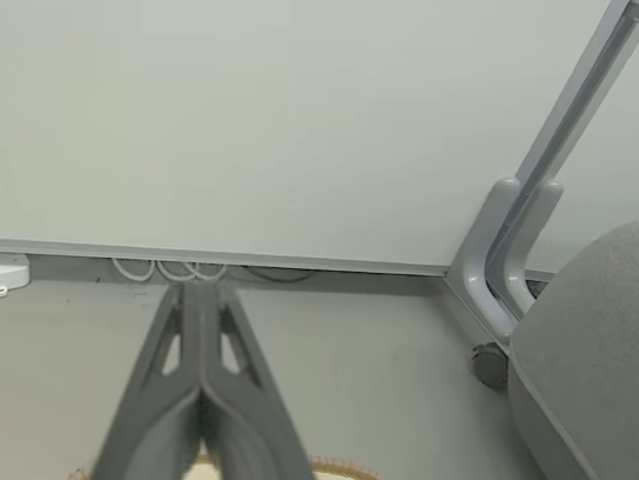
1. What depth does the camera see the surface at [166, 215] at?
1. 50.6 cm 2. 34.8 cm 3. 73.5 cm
3. 73.5 cm
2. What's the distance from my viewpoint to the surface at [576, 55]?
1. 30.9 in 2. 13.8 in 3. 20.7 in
1. 30.9 in
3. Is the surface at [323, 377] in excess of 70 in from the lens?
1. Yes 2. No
2. No
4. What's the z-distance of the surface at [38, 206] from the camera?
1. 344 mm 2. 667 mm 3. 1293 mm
2. 667 mm
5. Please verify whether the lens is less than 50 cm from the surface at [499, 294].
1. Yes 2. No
2. No
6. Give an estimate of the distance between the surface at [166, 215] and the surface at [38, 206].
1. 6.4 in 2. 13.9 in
1. 6.4 in
